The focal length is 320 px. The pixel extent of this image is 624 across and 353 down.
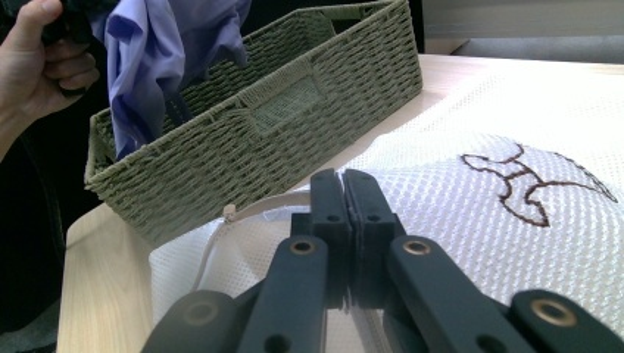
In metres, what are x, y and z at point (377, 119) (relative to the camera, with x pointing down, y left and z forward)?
(-0.069, -0.082, 0.396)

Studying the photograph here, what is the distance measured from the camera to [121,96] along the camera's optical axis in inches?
11.19

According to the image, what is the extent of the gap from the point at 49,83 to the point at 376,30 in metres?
0.363

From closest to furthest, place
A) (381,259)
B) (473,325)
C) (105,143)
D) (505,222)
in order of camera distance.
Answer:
(473,325) → (381,259) → (505,222) → (105,143)

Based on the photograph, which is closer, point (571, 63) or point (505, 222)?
point (505, 222)

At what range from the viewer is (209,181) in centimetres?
31.6

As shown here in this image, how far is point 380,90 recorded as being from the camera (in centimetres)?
38.4

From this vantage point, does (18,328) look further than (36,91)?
Yes

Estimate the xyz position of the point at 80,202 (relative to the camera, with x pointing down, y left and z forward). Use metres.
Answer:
(0.080, 0.697, 0.957)

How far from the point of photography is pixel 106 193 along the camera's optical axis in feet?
0.884

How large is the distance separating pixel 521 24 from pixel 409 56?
111.9 centimetres

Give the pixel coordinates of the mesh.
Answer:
(477, 221)

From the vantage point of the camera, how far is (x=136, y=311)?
29.9 cm

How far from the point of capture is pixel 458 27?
130.6cm

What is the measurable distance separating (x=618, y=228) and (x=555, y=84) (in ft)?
0.797

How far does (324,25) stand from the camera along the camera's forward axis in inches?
20.74

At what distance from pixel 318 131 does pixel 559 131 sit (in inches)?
8.85

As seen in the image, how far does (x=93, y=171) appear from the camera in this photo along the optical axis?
0.942 feet
